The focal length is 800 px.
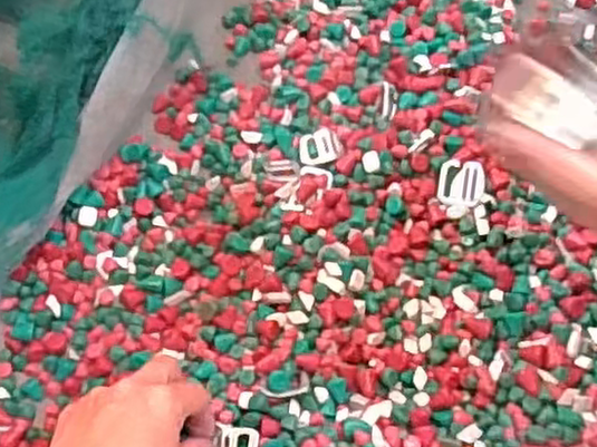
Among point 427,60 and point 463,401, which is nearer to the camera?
point 463,401

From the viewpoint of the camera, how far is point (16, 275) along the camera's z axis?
0.582 m

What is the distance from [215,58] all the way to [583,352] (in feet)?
1.200

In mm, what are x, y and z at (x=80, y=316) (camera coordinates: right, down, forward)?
(-159, 68, 575)

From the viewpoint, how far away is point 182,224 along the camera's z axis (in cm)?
61.1

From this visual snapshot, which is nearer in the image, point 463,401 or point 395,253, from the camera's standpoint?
point 463,401

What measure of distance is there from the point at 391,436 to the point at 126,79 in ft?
1.078

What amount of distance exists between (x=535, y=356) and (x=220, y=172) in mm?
269

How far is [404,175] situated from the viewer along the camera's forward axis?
0.617 m

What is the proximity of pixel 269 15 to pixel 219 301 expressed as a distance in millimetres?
263

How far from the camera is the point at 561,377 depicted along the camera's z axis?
1.724 feet

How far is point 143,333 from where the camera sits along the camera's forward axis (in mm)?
569

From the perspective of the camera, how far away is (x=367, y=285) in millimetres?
577

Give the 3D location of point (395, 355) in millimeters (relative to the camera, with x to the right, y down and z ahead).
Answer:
(67, 91, 556)

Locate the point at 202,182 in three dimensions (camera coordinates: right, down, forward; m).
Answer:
(-0.075, -0.032, 0.622)

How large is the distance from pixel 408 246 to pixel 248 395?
16.3 cm

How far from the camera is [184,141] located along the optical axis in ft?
2.075

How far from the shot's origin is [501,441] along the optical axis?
50.8cm

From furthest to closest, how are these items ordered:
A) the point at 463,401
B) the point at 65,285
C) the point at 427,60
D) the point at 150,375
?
the point at 427,60
the point at 65,285
the point at 463,401
the point at 150,375

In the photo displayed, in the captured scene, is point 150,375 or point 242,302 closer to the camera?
point 150,375

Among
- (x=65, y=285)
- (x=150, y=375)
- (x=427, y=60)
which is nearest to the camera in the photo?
(x=150, y=375)

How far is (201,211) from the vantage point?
616mm

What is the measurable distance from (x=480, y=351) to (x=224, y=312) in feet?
0.587
